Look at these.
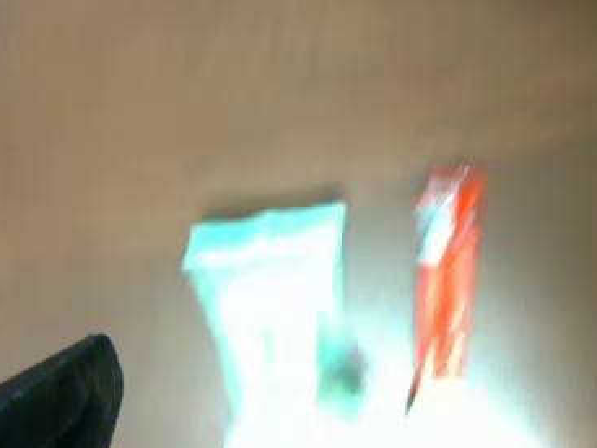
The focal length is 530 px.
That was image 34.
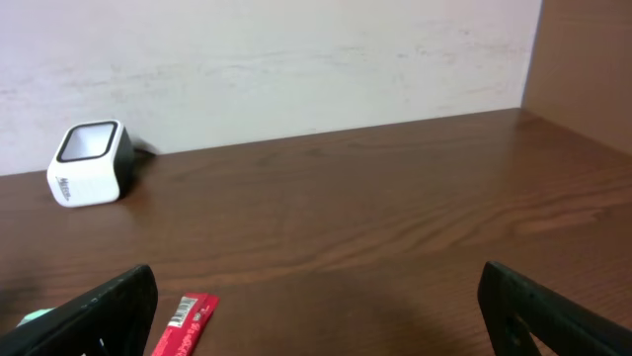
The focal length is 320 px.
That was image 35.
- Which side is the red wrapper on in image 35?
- Left
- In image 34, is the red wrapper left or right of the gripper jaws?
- Right
